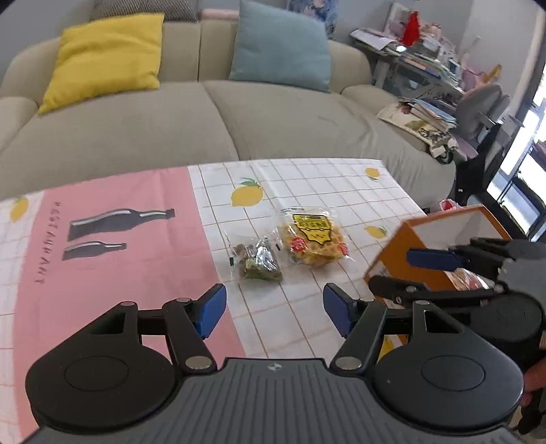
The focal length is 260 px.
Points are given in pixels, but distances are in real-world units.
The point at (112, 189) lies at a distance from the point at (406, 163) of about 0.866 meters.
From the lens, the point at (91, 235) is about 0.296 meters away.
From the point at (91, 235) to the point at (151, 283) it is 0.128 meters.
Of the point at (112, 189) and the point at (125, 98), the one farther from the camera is the point at (125, 98).
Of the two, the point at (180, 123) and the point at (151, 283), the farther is the point at (180, 123).
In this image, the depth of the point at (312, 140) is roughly 0.628 meters.
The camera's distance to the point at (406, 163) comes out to 0.791 meters.
